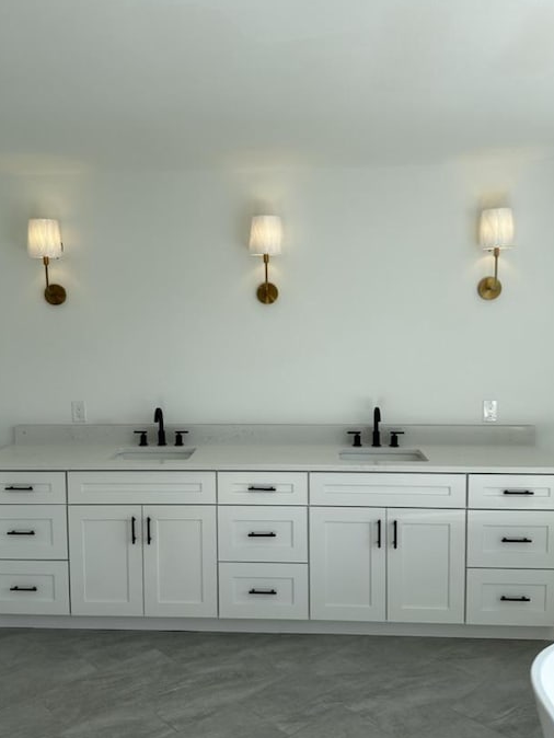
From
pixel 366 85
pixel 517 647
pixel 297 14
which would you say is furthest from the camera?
pixel 517 647

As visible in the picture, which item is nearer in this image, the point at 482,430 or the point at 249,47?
the point at 249,47

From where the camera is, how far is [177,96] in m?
2.68

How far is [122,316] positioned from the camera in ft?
13.1

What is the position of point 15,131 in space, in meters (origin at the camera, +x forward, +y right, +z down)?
(3.13, -1.15, -1.04)

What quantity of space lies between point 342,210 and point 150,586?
2.22 meters

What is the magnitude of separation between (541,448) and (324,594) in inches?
56.5

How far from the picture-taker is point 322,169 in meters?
3.90

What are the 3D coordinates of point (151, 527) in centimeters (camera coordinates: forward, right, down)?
(349, -62, 78)

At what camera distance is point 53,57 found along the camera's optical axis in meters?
2.28

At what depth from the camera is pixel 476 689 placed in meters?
3.00

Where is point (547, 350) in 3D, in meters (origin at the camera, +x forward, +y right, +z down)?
(3.91, 1.46, -0.10)

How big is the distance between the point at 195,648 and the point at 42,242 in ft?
7.39

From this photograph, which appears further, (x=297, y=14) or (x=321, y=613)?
(x=321, y=613)

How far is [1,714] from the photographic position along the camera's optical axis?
2.79 meters

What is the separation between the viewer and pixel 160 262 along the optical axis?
3975mm

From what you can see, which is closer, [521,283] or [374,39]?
[374,39]

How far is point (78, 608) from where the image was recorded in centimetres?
353

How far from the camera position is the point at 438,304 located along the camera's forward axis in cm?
393

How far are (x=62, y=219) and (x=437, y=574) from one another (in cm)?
275

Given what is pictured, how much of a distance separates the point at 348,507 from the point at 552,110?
6.39ft

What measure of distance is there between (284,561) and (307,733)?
0.92 meters

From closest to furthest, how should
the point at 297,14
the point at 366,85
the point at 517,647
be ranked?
the point at 297,14 < the point at 366,85 < the point at 517,647
